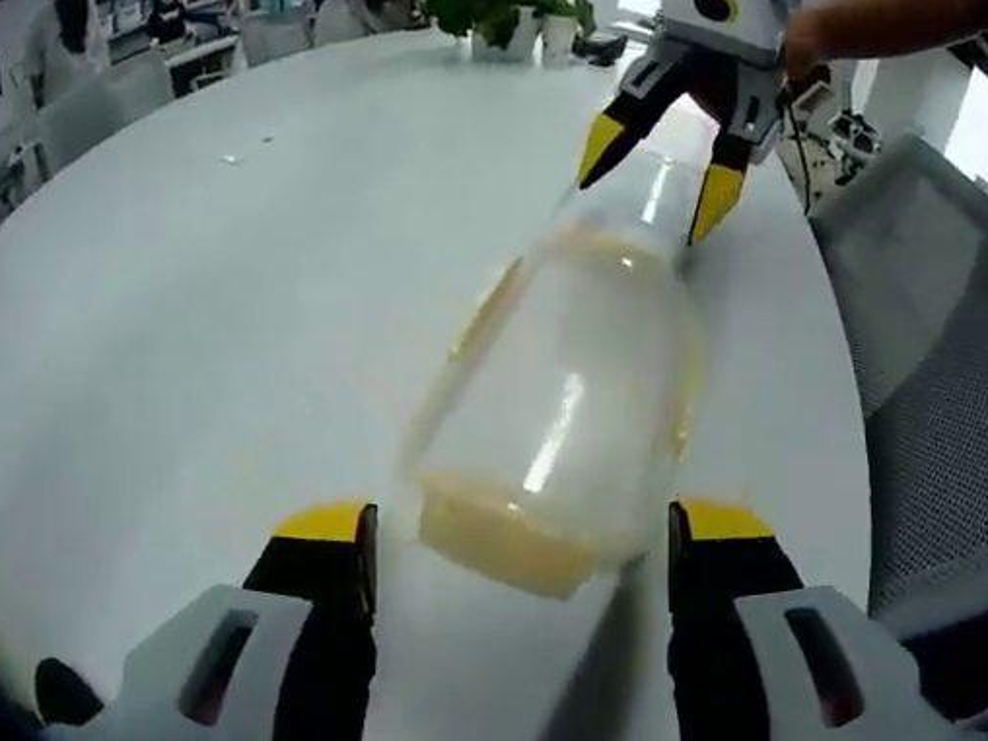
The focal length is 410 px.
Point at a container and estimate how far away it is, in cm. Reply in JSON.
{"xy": [547, 434], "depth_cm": 16.7}
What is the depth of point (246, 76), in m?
0.66
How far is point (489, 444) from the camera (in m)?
0.16
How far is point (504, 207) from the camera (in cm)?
29.4
